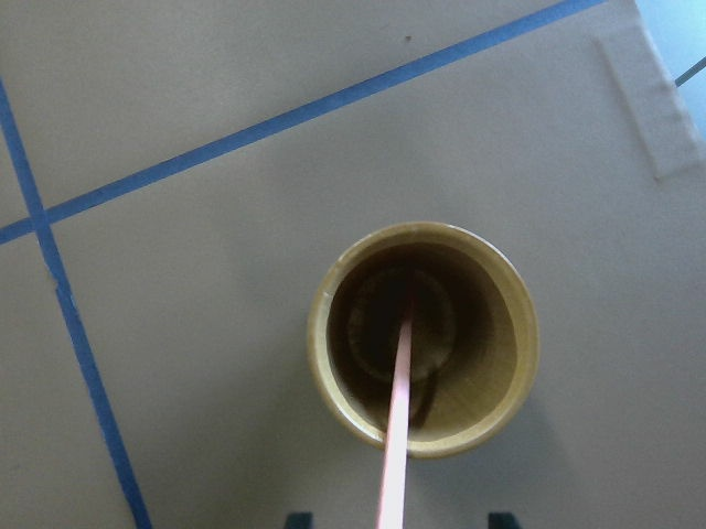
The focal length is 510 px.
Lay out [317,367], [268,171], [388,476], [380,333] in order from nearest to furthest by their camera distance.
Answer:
[388,476], [317,367], [380,333], [268,171]

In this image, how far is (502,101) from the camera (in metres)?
0.32

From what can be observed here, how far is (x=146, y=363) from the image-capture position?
1.017 ft

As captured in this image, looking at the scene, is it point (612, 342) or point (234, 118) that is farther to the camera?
point (234, 118)

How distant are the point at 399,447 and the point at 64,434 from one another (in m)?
0.24

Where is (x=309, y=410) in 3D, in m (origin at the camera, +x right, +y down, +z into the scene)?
(-0.027, 0.088, 0.304)

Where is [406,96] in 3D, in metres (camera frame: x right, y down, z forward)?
(0.033, -0.104, 0.319)

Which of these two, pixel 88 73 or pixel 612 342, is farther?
pixel 88 73

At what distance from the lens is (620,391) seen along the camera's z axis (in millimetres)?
297

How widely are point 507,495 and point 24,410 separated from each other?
0.963 ft

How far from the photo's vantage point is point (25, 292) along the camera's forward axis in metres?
0.32

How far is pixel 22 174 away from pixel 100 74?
3.19 inches

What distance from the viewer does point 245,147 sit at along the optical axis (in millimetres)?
320

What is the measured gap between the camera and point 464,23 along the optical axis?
0.32 meters

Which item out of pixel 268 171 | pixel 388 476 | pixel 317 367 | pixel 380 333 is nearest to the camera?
pixel 388 476

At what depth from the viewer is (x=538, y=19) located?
0.32 m

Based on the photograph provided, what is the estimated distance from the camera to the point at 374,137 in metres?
0.32

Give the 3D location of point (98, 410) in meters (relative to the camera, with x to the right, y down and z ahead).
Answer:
(-0.155, 0.090, 0.308)

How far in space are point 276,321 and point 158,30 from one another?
20.3cm

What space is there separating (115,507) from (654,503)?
315 millimetres

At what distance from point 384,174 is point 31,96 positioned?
23.3 cm

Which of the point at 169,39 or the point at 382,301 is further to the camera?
the point at 169,39

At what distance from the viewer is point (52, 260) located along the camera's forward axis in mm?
318
